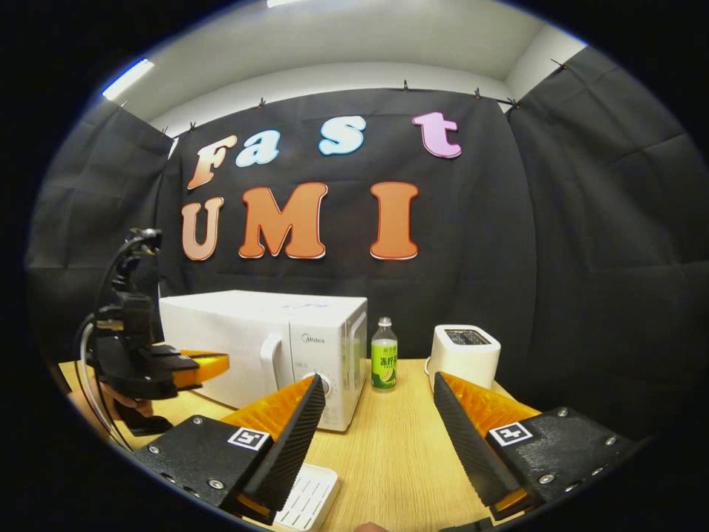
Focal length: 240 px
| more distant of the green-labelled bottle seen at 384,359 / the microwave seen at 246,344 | The green-labelled bottle. |
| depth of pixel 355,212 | 797 millimeters. |
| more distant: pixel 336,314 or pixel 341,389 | Pixel 336,314. |
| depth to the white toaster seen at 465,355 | 380 millimeters. |
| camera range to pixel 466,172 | 743 millimeters. |
